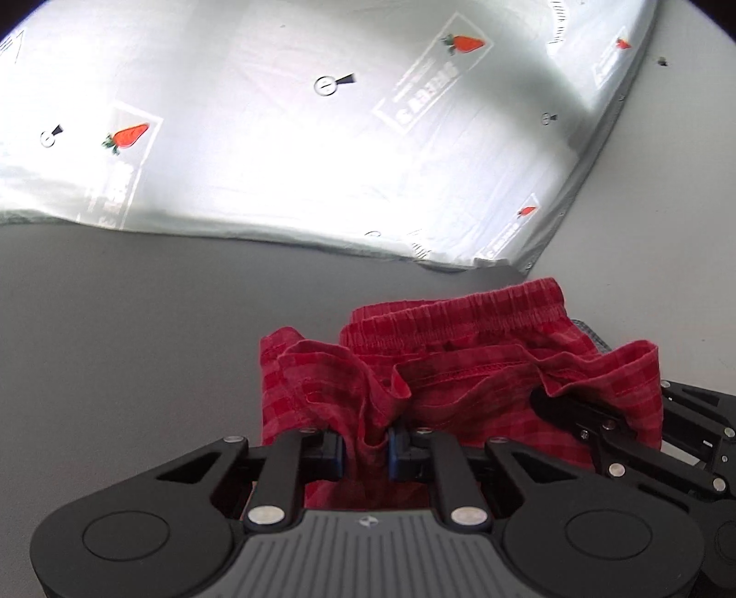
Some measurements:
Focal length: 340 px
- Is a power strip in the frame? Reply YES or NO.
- NO.
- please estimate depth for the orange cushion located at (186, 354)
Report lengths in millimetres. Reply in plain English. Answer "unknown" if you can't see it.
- unknown
- If I'm looking through this camera, how far away is the point at (589, 367) (millimetres)? Reply in plain English.
- From the look of it, the point at (589, 367) is 124 mm from the camera.
- the depth at the red checked shorts located at (460, 368) (millimetres)? Reply in plain English. Answer "unknown" if you can't see it.
- The depth of the red checked shorts located at (460, 368) is 149 mm.
- I want to know how far the gathered elastic waistband is from the camera. Report lengths in millimetres. Reply in plain English. Answer "unknown" if you can't see it.
- Relative to the camera, the gathered elastic waistband sits at a depth of 160 mm.
